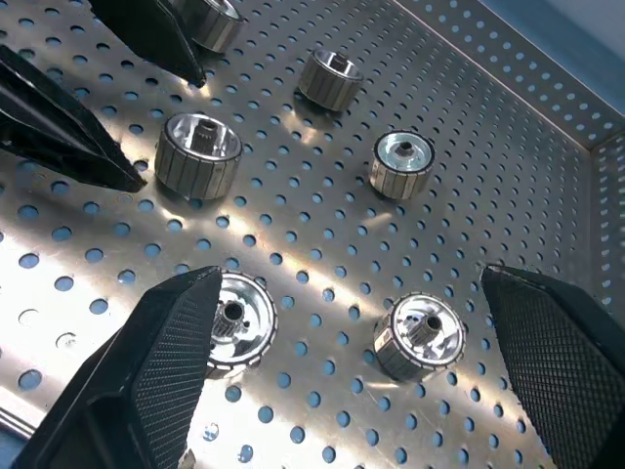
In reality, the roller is 1.5 in wide.
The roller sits 6.8 in from the camera.
